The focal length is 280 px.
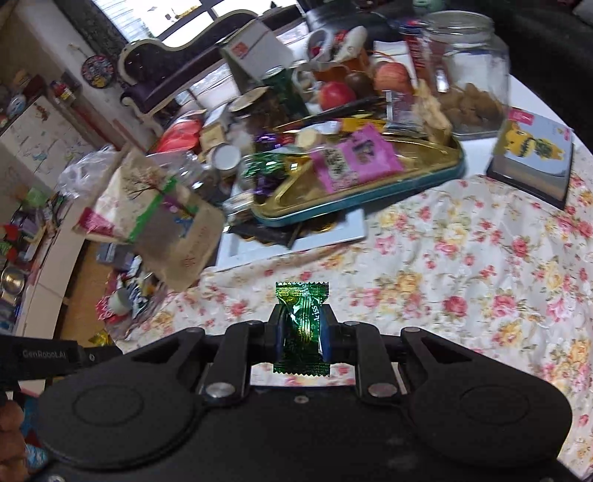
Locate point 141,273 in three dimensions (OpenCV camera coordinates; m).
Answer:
(-0.311, 0.057, 0.466)

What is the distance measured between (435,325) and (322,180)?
0.228 metres

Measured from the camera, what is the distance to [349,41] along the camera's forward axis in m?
0.524

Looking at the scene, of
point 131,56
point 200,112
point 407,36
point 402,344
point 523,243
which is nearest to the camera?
point 402,344

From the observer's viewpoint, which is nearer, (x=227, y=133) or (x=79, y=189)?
(x=79, y=189)

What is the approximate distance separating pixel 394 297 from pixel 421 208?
113mm

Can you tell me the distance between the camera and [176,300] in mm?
409

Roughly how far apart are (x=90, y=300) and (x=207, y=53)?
1.931m

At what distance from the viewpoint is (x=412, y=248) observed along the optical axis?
11.93 inches

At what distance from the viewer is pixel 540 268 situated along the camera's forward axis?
22.1 centimetres

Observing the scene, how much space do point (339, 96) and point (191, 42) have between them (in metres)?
2.354

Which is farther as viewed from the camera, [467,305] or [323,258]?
[323,258]

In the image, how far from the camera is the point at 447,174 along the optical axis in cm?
31.4

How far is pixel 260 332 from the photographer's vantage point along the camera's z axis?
9.7 centimetres

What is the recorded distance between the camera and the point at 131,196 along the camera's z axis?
0.380 m

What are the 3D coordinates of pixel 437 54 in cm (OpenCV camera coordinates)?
(17.9, -25.2, 27.4)

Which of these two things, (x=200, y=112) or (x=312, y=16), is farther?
(x=312, y=16)

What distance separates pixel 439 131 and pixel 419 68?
18.1 cm

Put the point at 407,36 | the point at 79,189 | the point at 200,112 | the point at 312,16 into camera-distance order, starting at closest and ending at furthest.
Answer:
the point at 407,36
the point at 79,189
the point at 200,112
the point at 312,16

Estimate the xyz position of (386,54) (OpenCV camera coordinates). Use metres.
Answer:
(0.226, -0.515, 0.603)

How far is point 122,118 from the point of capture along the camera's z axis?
1.851 meters

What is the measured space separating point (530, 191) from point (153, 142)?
2.664 meters

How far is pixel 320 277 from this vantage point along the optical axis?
1.120ft
